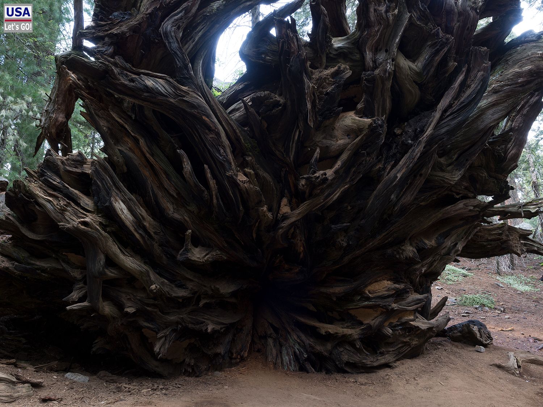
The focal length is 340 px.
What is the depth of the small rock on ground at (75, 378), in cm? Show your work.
Opposite edges: (66, 373), (88, 380)
Physical size ~ 24.4 cm
Apparent size = sqrt((88 - 66)**2 + (380 - 373)**2) = 23 px
Distance = focal length * physical size / apparent size = 340 * 24.4 / 23 = 360.7 cm
